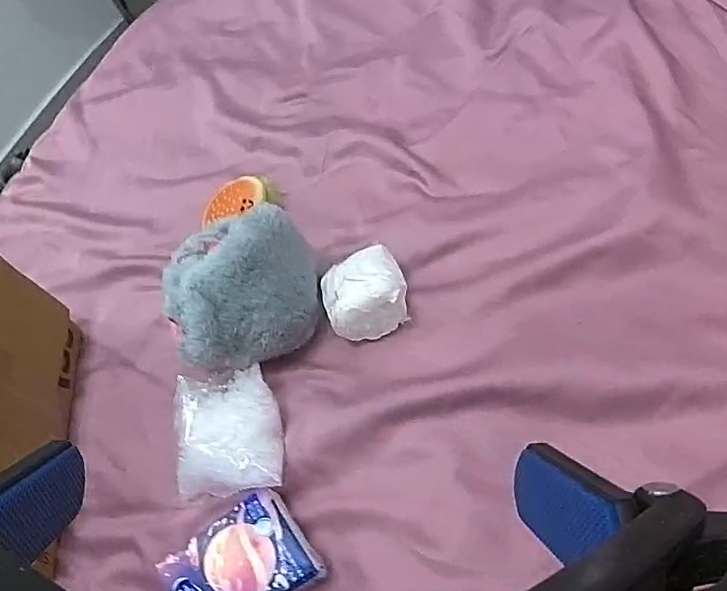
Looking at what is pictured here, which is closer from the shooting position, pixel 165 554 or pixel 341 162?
pixel 165 554

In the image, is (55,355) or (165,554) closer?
(165,554)

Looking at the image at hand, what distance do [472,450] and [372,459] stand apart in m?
0.049

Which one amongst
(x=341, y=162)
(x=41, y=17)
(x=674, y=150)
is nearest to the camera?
(x=674, y=150)

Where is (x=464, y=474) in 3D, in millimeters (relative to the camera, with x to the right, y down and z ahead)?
(47, 82, 301)

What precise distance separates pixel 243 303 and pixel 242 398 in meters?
0.049

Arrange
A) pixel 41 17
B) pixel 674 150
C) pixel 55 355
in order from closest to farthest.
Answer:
pixel 674 150, pixel 55 355, pixel 41 17

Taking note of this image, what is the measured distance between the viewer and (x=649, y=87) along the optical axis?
15.07 inches

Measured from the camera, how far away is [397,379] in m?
0.338

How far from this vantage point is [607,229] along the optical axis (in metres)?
0.340

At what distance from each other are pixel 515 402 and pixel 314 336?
122 mm

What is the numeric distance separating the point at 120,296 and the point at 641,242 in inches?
13.70

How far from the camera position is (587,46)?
41.9cm

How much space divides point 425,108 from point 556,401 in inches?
9.37

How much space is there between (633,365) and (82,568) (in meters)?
0.316

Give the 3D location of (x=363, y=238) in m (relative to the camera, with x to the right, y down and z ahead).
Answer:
(0.000, -0.034, 0.406)

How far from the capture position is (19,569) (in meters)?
0.065

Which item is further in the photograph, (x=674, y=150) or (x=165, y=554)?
(x=674, y=150)

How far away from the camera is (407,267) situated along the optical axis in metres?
0.382

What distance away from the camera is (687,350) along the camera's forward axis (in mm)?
295

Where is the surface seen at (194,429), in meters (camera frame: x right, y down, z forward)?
(-0.085, 0.068, 0.331)

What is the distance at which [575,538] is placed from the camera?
105 mm

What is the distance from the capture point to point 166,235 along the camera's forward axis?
0.485m
